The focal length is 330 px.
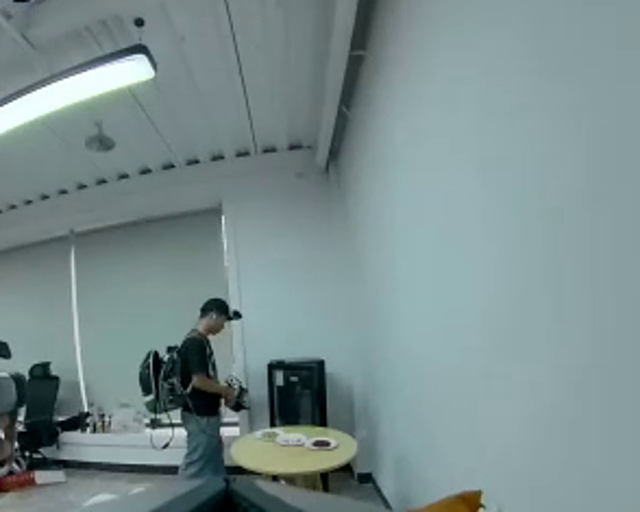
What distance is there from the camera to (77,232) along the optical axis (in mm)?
3036

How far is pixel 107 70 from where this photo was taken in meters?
1.305

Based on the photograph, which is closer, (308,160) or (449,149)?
(449,149)

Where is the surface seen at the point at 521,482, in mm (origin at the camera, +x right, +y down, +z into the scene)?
(595, 578, 748)

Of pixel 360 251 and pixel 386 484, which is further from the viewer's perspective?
pixel 360 251

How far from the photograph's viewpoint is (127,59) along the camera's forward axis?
4.267 feet

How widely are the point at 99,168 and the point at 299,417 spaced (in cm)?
283.9

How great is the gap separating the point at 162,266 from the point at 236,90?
183.8 centimetres

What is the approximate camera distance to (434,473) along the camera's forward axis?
1.298 meters

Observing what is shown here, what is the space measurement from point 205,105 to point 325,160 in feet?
3.755

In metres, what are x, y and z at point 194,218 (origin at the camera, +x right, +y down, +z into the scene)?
(-1.251, -0.411, 3.228)

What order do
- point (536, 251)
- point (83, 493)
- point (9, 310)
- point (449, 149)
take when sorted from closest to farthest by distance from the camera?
1. point (536, 251)
2. point (449, 149)
3. point (83, 493)
4. point (9, 310)

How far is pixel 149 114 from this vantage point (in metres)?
2.221

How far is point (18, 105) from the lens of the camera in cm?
123.2

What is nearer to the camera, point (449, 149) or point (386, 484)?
point (449, 149)

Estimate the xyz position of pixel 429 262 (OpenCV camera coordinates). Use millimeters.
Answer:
(468, 20, 1440)

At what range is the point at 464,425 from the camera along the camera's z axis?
110.7 centimetres

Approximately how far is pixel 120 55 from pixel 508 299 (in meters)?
1.799

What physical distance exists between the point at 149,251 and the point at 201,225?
61.7 cm

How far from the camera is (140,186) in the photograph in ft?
9.966

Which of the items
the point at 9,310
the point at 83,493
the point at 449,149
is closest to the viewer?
the point at 449,149

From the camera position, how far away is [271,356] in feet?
9.241

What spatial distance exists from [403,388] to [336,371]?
1.113m
